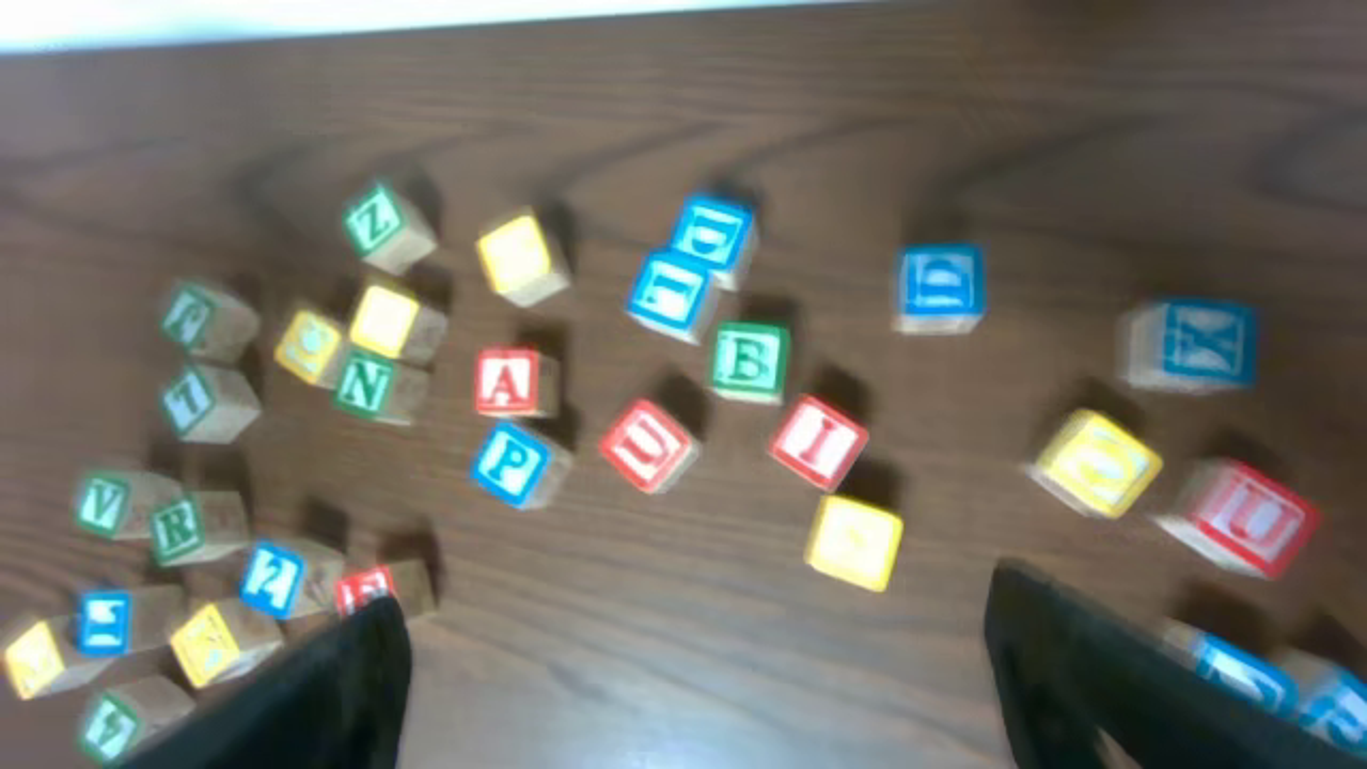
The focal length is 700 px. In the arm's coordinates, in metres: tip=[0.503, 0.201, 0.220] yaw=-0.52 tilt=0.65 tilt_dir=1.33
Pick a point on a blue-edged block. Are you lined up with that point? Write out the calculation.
Blue-edged block: pixel (943, 289)
Where the gripper would land if lowered straight down: (781, 552)
Gap right in the picture ≈ 0.070 m
Gap up in the picture ≈ 0.108 m
Picture right, in the arm's axes = (cos(yaw), sin(yaw)) = (cos(-0.52), sin(-0.52)) = (0.868, -0.497)
Picture up, in the arm's axes = (-sin(yaw), cos(yaw)) = (0.497, 0.868)
Move = gap right × picture right + gap up × picture up = 0.070 × (0.868, -0.497) + 0.108 × (0.497, 0.868) = (0.114, 0.059) m
Target = tip + move = (0.503, 0.201) + (0.114, 0.059) = (0.617, 0.260) m
Length of the move = √(0.114² + 0.059²) = 0.128 m
Lined up (within 0.02 m)? 0.128 ≥ 0.02, so no
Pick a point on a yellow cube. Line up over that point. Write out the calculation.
Yellow cube: pixel (857, 532)
Where the gripper would land if lowered straight down: (781, 552)
Gap right in the picture ≈ 0.033 m
Gap up in the picture ≈ 0.009 m
Picture right, in the arm's axes = (cos(yaw), sin(yaw)) = (cos(-0.52), sin(-0.52)) = (0.868, -0.497)
Picture up, in the arm's axes = (-sin(yaw), cos(yaw)) = (0.497, 0.868)
Move = gap right × picture right + gap up × picture up = 0.033 × (0.868, -0.497) + 0.009 × (0.497, 0.868) = (0.033, -0.009) m
Target = tip + move = (0.503, 0.201) + (0.033, -0.009) = (0.536, 0.192) m
Length of the move = √(0.033² + (-0.009)²) = 0.034 m
Lined up before moving (within 0.02 m)? 0.034 ≥ 0.02, so no
